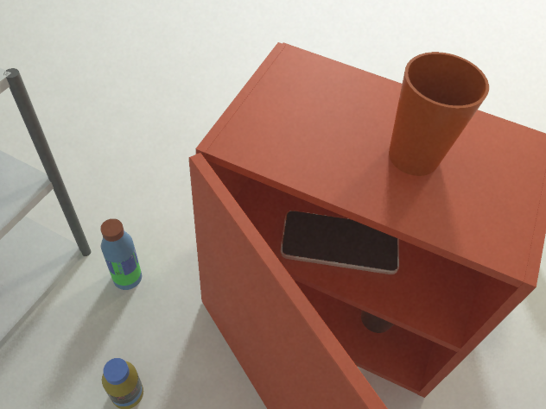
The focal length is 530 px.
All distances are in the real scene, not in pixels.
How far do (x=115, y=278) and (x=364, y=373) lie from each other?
40.1 cm

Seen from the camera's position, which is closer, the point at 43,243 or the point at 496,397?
the point at 496,397

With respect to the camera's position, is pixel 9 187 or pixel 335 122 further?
pixel 9 187

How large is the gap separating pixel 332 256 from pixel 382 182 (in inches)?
6.31

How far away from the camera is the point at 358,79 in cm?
64.5

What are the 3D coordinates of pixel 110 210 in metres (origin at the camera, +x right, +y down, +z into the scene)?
(-0.284, 0.010, 0.920)

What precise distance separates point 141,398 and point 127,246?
21.2 centimetres

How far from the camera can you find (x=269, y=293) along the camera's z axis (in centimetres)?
50.5

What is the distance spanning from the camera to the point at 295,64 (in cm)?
65.4

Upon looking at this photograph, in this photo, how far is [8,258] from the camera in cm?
83.6

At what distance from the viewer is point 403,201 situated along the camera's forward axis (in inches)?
21.11

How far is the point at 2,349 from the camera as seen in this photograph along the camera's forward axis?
762 millimetres

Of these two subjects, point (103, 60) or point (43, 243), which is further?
point (103, 60)

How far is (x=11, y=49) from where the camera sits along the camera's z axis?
1154 mm

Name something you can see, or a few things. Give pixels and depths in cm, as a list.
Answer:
- cup (428, 118): 48.3 cm
- bottle (122, 383): 66.5 cm
- phone (338, 242): 69.0 cm

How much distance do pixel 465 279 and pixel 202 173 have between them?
1.221ft

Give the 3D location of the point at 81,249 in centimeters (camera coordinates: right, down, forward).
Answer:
(-30.7, 7.3, 84.6)

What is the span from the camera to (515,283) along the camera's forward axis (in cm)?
49.6
